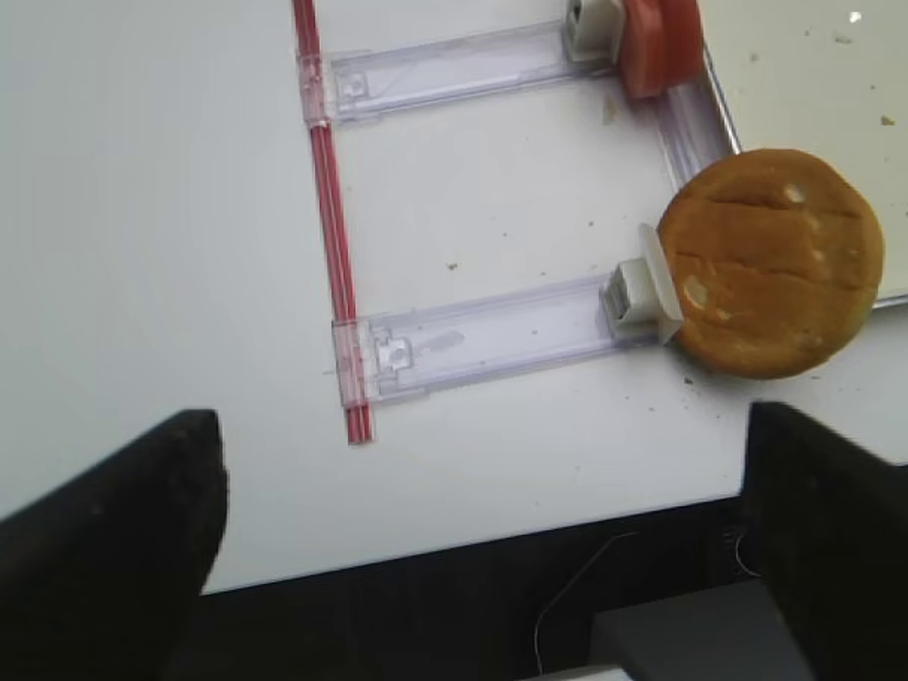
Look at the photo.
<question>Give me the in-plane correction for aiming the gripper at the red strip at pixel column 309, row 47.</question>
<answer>left 8.4 centimeters, then up 4.8 centimeters</answer>
